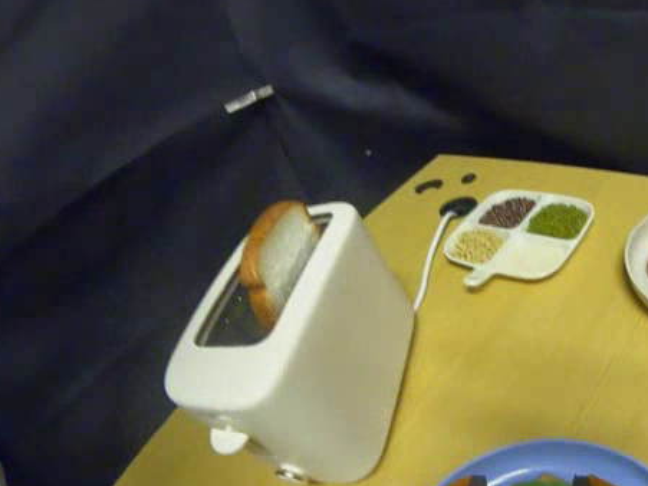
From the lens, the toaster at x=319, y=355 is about 31.6 centimetres away.
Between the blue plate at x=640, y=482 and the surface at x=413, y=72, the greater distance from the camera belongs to the surface at x=413, y=72.
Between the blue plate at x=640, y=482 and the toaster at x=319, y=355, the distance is 24.2 centimetres.
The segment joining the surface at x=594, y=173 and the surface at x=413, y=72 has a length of 36.7 centimetres.
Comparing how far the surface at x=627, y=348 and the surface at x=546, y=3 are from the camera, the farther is the surface at x=546, y=3.
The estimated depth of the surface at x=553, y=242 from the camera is 47.3 centimetres.
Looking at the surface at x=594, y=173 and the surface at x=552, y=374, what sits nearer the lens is the surface at x=552, y=374.
